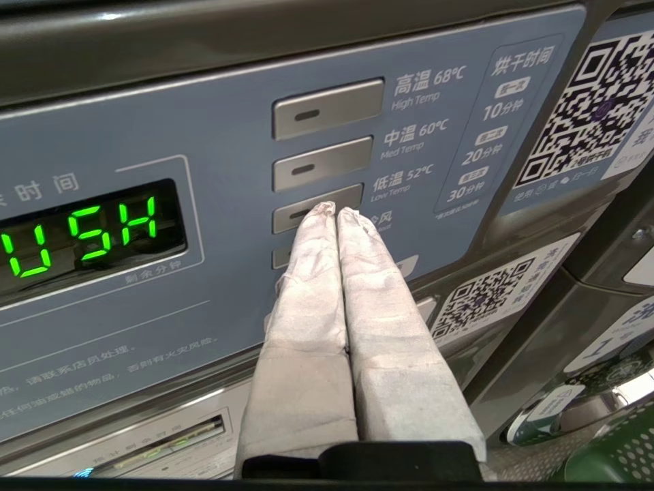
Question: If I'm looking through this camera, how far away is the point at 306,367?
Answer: Seen from the camera, the point at 306,367 lies at a depth of 80 millimeters.

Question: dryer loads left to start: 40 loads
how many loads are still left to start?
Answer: there are 40 loads left to start.

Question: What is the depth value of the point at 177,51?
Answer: In camera coordinates, the point at 177,51 has a depth of 67 millimeters.

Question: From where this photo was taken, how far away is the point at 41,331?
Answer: Measured from the camera, the point at 41,331 is 96 millimeters away.

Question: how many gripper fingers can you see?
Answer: two fingers

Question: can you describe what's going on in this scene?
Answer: a gripper with two pale, wrapped-looking fingers is reaching toward the temperature buttons on a blue-grey dryer control panel. a display with green lit characters is on the left, and there are qr codes on the right. part of something green with holes shows in the bottom right corner.

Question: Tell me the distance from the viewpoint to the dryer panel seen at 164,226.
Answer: The camera is separated from the dryer panel seen at 164,226 by 89 millimeters.

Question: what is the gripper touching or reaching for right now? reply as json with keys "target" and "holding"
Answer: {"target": "low temp button", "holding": null}

